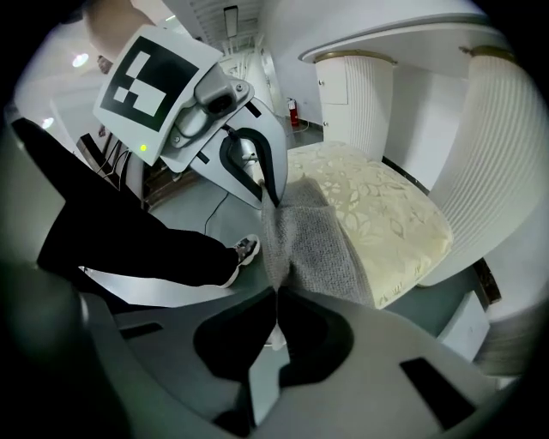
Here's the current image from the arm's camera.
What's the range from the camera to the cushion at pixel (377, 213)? About 5.1 inches from the camera.
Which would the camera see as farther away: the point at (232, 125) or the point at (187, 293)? The more distant is the point at (187, 293).
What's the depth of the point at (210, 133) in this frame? Estimated at 3.8 inches.
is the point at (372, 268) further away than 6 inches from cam no
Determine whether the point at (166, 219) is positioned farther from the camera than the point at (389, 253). yes
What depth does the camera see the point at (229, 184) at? The depth is 5.2 inches.
